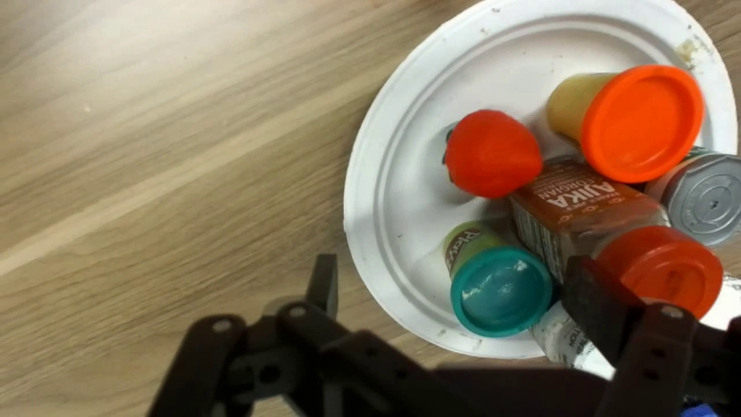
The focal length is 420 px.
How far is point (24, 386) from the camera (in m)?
0.279
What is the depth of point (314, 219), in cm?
25.0
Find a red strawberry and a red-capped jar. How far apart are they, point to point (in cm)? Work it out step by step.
Red strawberry: at (491, 153), depth ≈ 18.2 cm
Red-capped jar: at (584, 202), depth ≈ 18.7 cm
Difference in the image plane ≈ 4.7 cm
Depth difference = 18.7 - 18.2 = 0.5 cm
Total distance = sqrt(difference in the image plane^2 + depth difference^2) = sqrt(4.7^2 + 0.5^2) = 4.7 cm
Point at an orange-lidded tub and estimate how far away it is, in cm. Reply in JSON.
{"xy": [636, 121], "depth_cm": 18.7}
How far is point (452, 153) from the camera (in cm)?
19.5
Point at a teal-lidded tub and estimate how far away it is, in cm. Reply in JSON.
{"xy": [501, 292], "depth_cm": 20.9}
